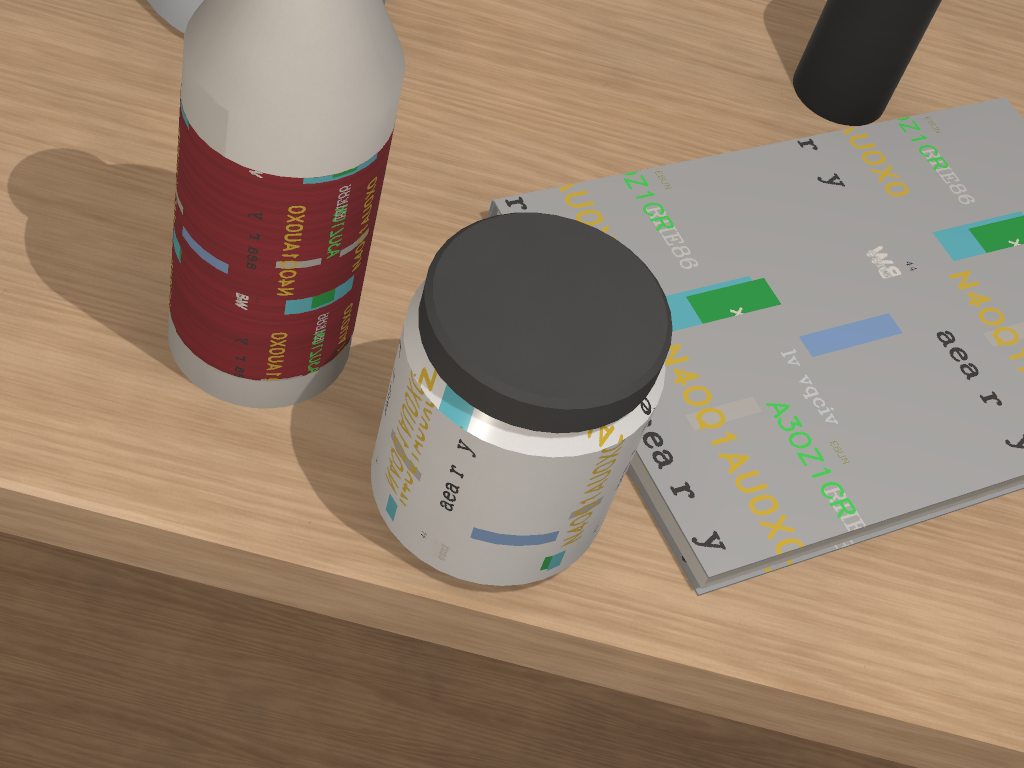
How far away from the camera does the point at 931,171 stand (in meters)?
0.640

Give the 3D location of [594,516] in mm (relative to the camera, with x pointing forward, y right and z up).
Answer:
(481, 25, -40)

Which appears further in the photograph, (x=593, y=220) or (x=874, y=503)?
(x=593, y=220)

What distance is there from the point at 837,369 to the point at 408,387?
0.184 metres

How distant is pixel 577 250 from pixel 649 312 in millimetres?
28

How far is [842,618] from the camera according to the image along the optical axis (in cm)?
51.7

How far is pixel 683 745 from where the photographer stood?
3.867 feet

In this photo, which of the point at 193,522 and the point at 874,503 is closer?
the point at 193,522

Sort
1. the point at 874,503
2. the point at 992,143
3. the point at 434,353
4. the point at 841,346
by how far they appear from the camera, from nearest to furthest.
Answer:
the point at 434,353, the point at 874,503, the point at 841,346, the point at 992,143

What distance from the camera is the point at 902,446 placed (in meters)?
0.550

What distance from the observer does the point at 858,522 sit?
526 mm

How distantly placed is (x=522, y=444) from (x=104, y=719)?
75.4cm

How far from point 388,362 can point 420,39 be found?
0.543 ft

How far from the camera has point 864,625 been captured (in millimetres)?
517

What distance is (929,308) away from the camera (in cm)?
59.3

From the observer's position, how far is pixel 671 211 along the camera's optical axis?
596mm

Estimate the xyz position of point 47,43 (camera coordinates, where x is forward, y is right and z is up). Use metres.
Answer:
(0.600, -0.173, 0.127)
